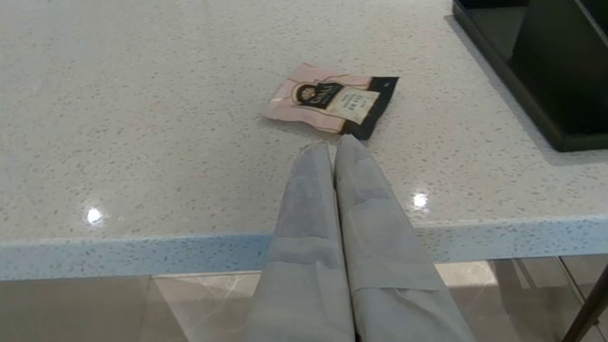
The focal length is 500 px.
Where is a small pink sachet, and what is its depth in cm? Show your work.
Location: (331, 100)
Endpoints: (280, 85), (384, 110)
Span in pixels = √((384 − 280)² + (110 − 85)²) = 107 px
True span ≈ 8.9 cm
Depth = focal length × true span ÷ span in pixels = 500 × 8.9 ÷ 107 = 41.6 cm
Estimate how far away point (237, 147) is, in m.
0.371
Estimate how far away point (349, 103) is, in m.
0.399
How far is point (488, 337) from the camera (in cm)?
120.7
